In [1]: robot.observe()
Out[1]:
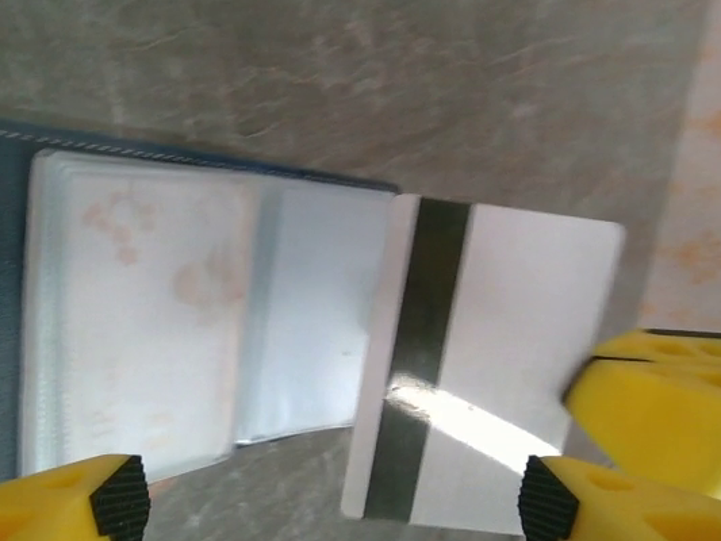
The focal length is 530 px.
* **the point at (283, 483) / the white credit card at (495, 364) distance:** 12.9 cm
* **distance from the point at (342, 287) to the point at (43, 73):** 11.9 cm
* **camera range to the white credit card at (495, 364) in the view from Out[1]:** 13.1 cm
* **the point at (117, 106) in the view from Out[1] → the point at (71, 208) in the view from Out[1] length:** 3.2 cm
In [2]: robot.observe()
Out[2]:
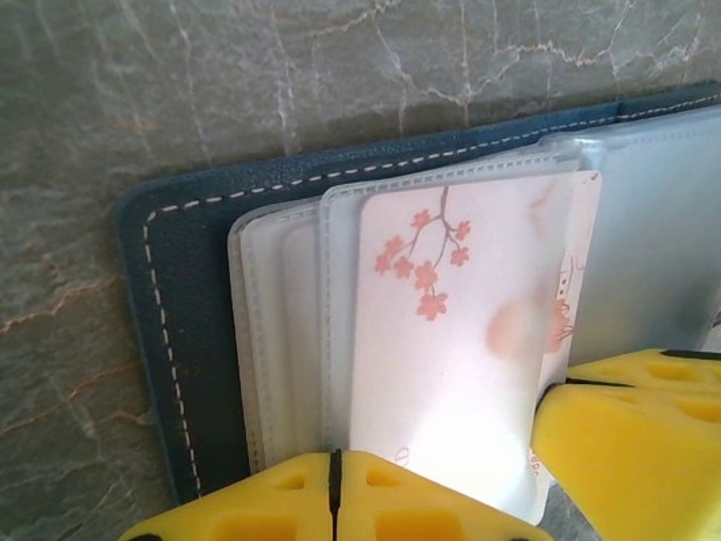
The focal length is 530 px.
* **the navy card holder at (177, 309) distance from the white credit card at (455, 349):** 5.1 cm
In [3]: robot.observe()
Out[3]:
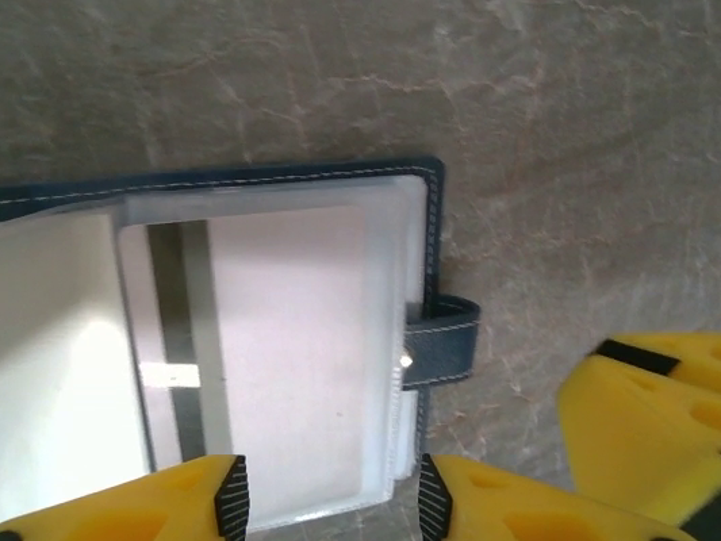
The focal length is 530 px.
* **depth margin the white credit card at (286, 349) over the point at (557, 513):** 6.2 cm
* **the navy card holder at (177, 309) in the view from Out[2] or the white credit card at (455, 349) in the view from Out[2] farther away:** the white credit card
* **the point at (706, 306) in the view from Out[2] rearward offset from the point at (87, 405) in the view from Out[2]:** 9.5 cm
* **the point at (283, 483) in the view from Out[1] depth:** 22.0 cm
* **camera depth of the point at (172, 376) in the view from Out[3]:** 12.2 cm
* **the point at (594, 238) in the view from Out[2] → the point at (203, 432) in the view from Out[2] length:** 9.2 cm
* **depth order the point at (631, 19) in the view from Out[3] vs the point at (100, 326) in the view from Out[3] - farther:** the point at (631, 19) in the view from Out[3]
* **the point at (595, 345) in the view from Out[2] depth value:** 14.1 cm
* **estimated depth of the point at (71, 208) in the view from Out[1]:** 12.6 cm
